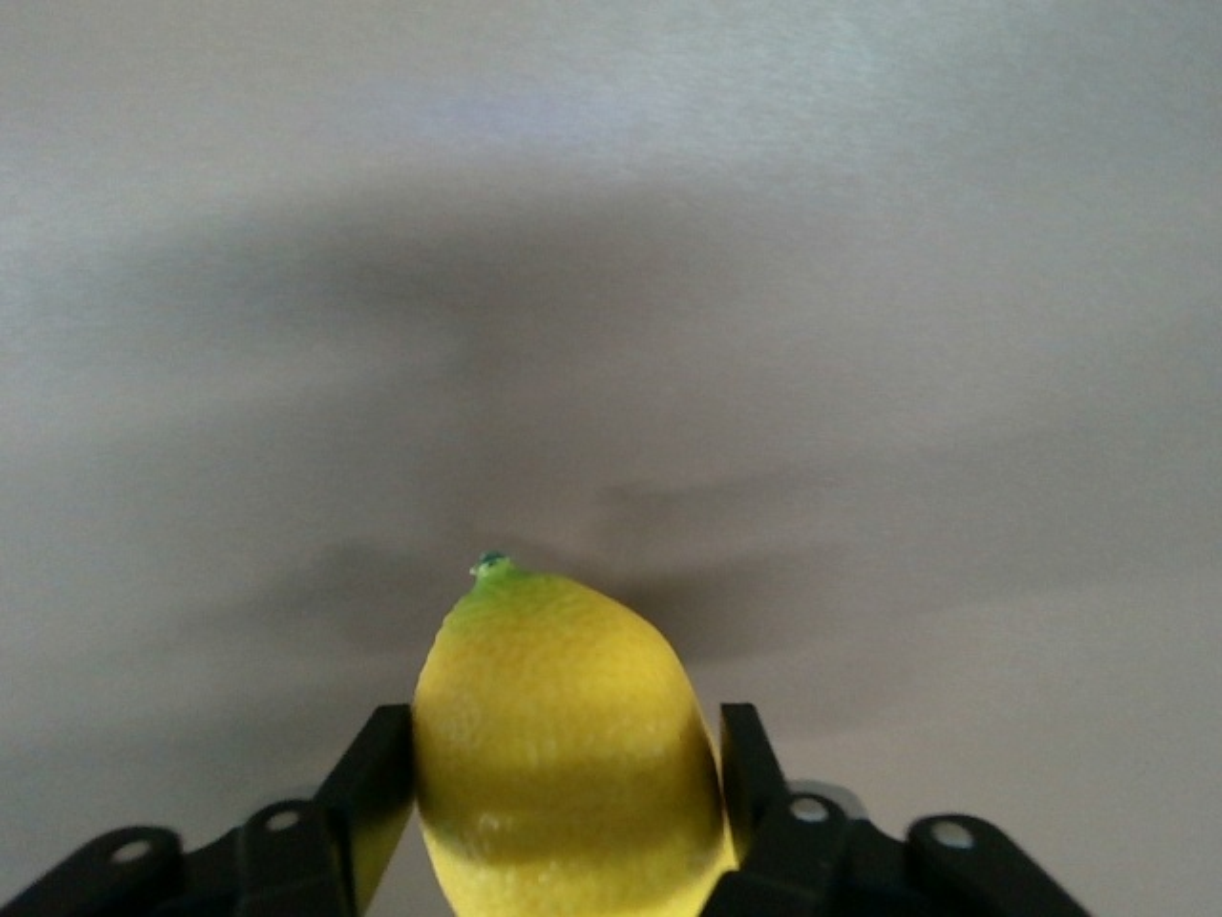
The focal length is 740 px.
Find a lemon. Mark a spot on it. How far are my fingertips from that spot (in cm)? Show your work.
Where the fingertips would meet: at (567, 730), depth ≈ 16.4 cm
Lemon: at (566, 765), depth ≈ 13.1 cm
Forward = object depth - fingertip depth = 13.1 - 16.4 = -3.3 cm
Right of the fingertips ≈ 0.2 cm
Down from the fingertips ≈ -0.6 cm
Total distance = sqrt(forward^2 + right^2 + down^2) = sqrt((-3.3)^2 + 0.2^2 + (-0.6)^2) = 3.4 cm
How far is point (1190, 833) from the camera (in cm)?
22.2
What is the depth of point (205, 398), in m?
0.174
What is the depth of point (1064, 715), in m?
0.206
